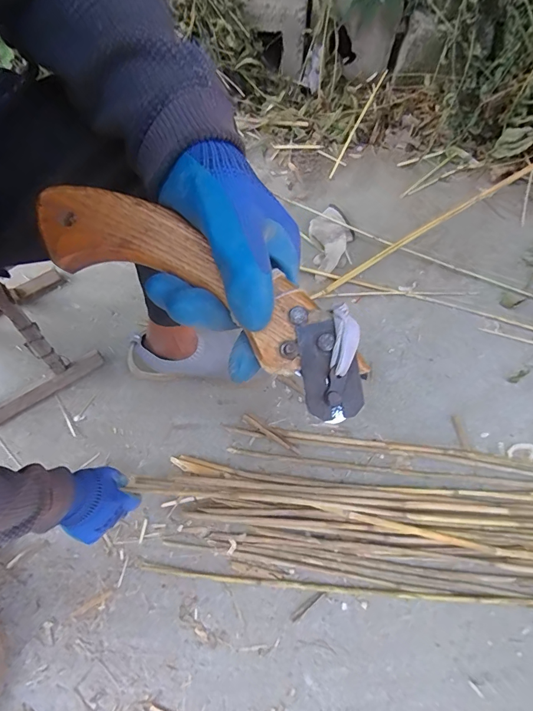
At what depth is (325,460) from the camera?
0.679m

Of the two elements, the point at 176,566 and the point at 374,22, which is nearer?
the point at 176,566

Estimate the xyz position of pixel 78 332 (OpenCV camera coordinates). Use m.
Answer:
(-0.364, -0.044, 0.768)

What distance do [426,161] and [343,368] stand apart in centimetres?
89.9

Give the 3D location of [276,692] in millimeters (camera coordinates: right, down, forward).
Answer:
(14, 486, 571)

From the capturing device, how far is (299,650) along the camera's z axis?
591 mm

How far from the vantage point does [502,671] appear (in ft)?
1.877

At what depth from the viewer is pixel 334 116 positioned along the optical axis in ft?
2.995

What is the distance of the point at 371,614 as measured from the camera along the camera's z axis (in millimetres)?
602

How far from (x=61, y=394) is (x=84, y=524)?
11.27 inches

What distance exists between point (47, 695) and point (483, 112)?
51.80 inches

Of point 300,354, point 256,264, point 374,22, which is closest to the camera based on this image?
point 256,264

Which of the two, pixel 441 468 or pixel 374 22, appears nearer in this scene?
pixel 441 468

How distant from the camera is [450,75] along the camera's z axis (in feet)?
2.794

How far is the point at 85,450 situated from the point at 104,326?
0.775 feet

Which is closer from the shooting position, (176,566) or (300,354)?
(300,354)

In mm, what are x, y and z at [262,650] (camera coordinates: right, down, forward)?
(-7, 440, 590)

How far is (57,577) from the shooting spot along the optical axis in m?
0.628

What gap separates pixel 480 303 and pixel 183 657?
0.800 m

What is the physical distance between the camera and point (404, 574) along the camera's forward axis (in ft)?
2.024

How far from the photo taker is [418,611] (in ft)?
1.976

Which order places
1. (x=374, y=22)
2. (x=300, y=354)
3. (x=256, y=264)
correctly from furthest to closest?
(x=374, y=22) → (x=300, y=354) → (x=256, y=264)

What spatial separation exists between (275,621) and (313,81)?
109.6 cm
